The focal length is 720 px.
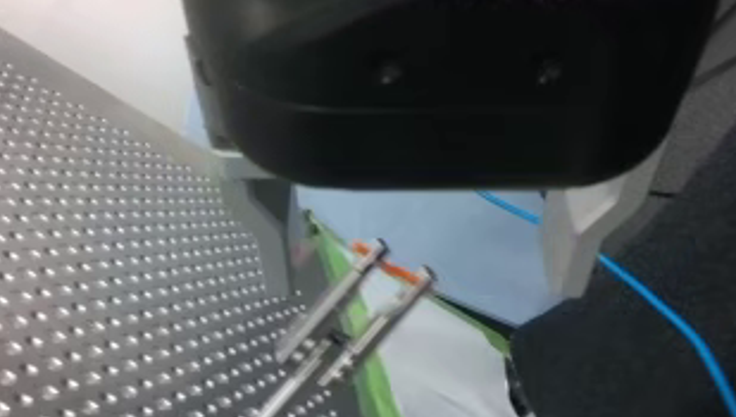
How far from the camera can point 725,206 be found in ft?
2.589

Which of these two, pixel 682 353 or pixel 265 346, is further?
pixel 682 353

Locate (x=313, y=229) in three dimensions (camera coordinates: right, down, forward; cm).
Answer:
(-5.7, 2.2, 74.7)

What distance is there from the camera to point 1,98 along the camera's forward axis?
52.6 cm

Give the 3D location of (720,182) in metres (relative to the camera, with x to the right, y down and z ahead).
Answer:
(0.395, -0.029, 0.816)

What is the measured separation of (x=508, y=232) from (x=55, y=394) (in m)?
0.840

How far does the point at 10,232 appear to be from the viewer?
409 millimetres

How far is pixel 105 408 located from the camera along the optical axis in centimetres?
34.9

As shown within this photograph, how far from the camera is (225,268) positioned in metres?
0.548

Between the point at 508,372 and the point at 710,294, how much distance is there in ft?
0.813

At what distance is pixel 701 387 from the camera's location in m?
0.728

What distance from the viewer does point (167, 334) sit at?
0.431 meters

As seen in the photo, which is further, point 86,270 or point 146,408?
point 86,270

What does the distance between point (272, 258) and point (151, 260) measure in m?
0.342

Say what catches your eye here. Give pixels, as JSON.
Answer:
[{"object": "forked clip", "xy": [360, 337]}, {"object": "blue cable", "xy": [701, 346]}]

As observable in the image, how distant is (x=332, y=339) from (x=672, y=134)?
100.4cm

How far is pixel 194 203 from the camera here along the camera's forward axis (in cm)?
60.2

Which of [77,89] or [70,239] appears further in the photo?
[77,89]
